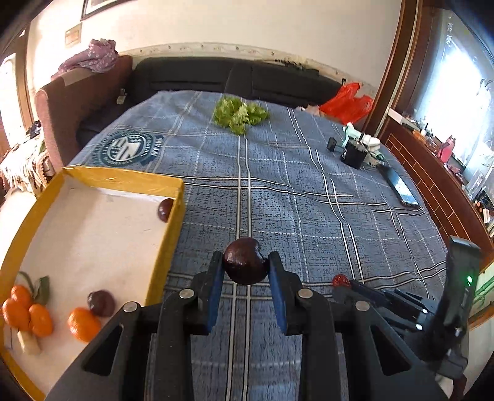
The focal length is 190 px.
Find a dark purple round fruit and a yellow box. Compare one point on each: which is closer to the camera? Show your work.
Dark purple round fruit: pixel (245, 260), depth ≈ 10.7 cm
Yellow box: pixel (160, 256), depth ≈ 14.8 cm
Depths: 10.7 < 14.8
Answer: dark purple round fruit
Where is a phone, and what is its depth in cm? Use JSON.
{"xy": [401, 188], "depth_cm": 35.7}
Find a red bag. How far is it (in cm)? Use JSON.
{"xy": [349, 103], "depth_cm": 90.1}
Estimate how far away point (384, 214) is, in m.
0.296
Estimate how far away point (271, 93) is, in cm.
122.2
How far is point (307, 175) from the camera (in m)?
0.318
